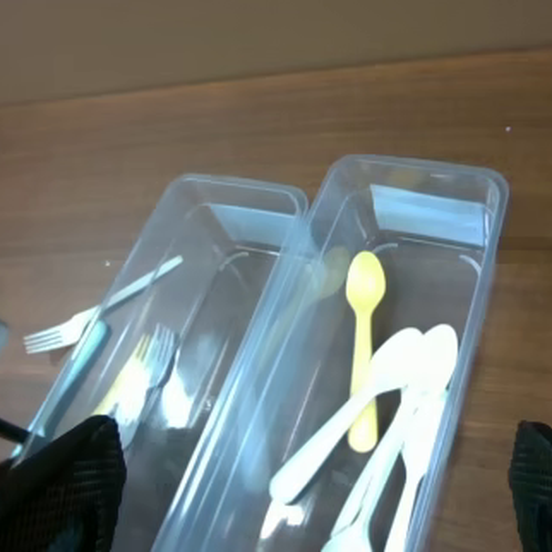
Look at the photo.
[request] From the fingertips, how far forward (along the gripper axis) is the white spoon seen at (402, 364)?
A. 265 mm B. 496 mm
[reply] A
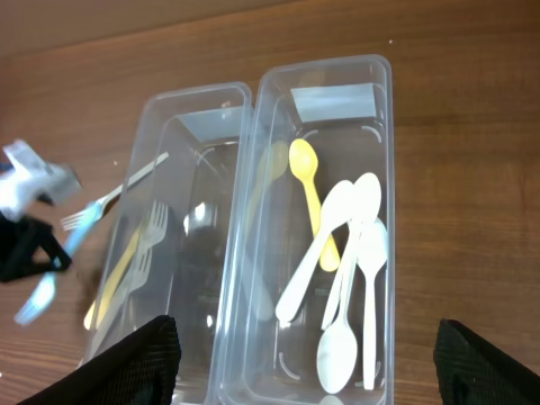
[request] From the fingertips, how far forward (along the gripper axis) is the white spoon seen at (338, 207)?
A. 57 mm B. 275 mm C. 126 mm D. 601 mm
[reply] B
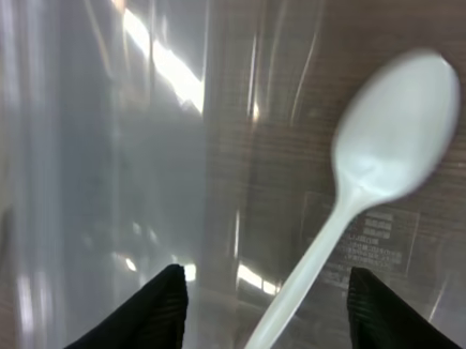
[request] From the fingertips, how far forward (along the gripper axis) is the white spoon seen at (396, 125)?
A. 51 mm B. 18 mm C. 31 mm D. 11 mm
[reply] A
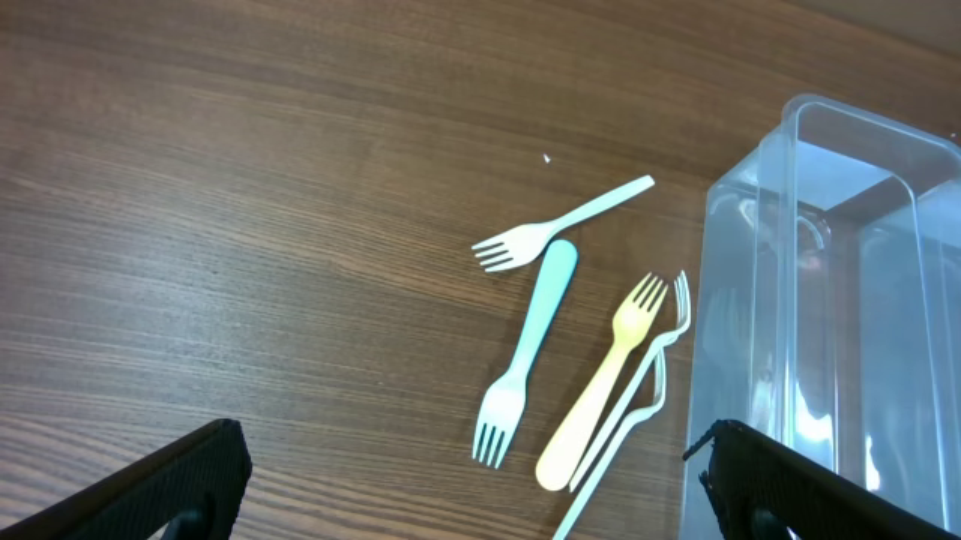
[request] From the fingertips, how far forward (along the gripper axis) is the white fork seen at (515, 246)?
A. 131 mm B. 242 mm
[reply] B
